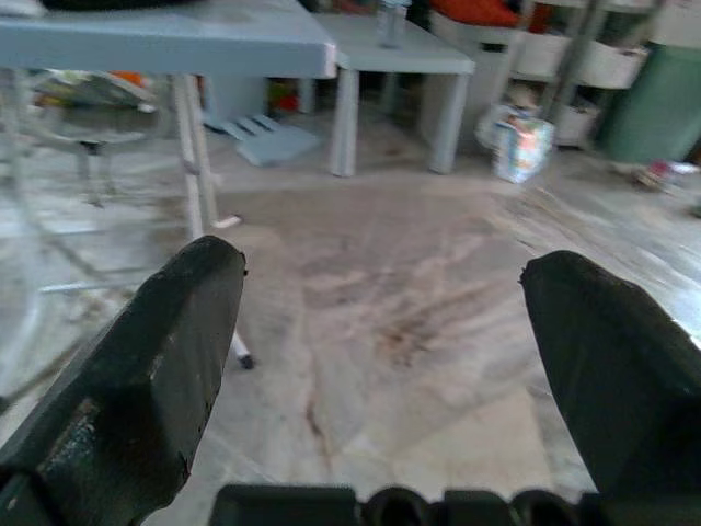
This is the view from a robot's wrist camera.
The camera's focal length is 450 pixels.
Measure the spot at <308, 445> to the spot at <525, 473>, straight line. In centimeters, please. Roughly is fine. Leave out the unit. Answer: 43
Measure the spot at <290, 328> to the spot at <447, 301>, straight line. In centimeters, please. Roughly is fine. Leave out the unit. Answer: 43
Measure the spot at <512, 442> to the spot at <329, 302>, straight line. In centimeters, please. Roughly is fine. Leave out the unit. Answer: 54
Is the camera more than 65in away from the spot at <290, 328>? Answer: no
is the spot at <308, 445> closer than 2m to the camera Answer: yes
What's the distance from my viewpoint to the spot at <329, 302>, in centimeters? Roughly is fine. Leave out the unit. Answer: 117
